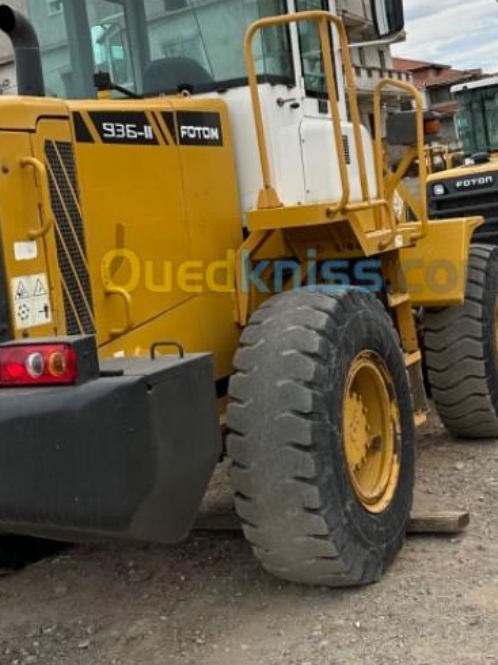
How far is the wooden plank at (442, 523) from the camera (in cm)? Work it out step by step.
Edges: (406, 524), (469, 524)
Real span ≈ 29.0 cm
Span in the image = 469 - 406 = 63 px
Focal length ≈ 1030 px
Depth = focal length * real span / span in the image = 1030 * 29.0 / 63 = 474.1 cm
